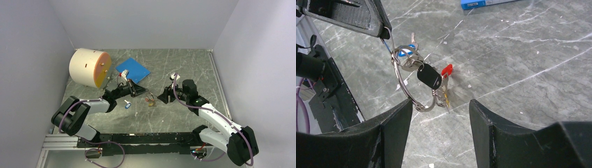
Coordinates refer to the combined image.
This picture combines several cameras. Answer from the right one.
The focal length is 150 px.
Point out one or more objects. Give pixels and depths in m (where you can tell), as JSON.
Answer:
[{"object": "keyring", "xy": [400, 83]}, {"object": "red-headed key", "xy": [447, 70], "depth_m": 0.286}, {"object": "black-headed key", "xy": [429, 78], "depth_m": 0.182}]

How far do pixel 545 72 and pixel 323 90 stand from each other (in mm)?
522

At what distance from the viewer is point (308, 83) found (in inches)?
17.65

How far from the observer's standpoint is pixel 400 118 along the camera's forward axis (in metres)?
0.111

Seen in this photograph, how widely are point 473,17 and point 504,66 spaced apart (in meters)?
0.129

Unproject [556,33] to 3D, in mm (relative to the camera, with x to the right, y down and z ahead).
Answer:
(189, -86, 257)

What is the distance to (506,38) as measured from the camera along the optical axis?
28.4 centimetres

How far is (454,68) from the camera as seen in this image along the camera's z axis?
30.5 centimetres

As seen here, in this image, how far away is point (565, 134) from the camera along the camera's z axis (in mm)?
33

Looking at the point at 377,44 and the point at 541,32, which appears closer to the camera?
the point at 541,32

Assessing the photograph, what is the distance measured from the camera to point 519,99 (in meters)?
0.251

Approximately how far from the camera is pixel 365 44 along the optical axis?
41.5 centimetres

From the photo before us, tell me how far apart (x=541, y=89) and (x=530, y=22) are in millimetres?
126

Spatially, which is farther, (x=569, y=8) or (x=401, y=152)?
(x=569, y=8)

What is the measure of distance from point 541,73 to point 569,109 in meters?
0.068

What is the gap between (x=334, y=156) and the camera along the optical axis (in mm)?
51

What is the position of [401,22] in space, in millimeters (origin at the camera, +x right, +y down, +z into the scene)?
(-118, -157, 389)

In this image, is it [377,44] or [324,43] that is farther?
[324,43]
